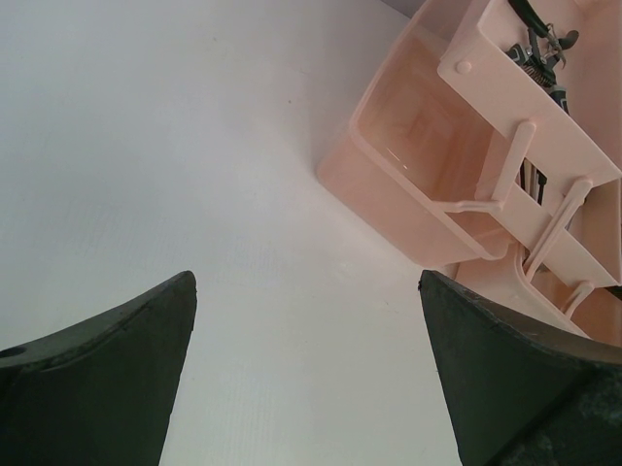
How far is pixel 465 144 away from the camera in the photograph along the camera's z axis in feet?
1.98

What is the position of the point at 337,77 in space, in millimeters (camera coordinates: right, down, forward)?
(33, -215, 518)

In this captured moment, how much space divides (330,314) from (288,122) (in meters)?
0.23

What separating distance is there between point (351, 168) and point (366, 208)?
2.42 inches

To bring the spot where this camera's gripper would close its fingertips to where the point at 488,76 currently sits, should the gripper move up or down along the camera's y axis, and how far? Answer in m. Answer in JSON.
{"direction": "up", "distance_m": 0.136}

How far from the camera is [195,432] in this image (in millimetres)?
299

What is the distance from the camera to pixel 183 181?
36.2cm

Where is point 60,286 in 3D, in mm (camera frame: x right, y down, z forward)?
(-194, 41, 286)

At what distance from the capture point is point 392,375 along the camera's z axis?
405 millimetres

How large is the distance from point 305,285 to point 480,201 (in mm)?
189

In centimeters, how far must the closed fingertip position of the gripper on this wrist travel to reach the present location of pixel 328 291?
25.5

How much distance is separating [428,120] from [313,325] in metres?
0.38

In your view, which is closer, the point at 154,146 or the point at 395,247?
the point at 154,146

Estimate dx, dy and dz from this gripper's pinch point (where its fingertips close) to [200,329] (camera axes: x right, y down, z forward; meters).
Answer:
(-0.096, 0.064, 0.177)

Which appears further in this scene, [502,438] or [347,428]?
[347,428]

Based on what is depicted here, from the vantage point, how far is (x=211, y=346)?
32.6cm

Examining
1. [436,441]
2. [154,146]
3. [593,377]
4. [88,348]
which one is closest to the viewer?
[593,377]

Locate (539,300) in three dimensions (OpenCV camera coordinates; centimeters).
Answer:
(23.8, 7.0, 39.5)

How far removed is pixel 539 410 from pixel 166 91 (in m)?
0.41

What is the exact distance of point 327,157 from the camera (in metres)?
0.41

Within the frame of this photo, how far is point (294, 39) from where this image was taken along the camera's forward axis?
0.50 m

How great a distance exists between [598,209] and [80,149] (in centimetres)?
54.6

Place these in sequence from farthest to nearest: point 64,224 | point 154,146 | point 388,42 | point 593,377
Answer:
point 388,42 → point 154,146 → point 64,224 → point 593,377

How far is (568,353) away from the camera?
69 mm

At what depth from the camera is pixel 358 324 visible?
0.41 metres

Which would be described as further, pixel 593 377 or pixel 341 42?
pixel 341 42

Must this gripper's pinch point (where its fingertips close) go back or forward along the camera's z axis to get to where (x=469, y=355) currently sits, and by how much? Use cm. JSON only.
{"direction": "back", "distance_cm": 4.5}
